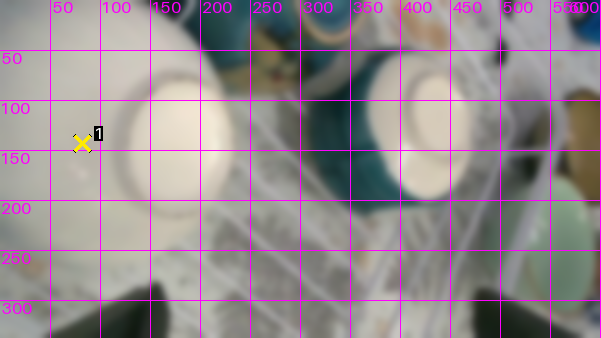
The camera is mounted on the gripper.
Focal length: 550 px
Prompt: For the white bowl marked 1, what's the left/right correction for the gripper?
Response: 8.0 centimetres to the left

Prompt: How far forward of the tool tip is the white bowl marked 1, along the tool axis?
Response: 5.8 centimetres

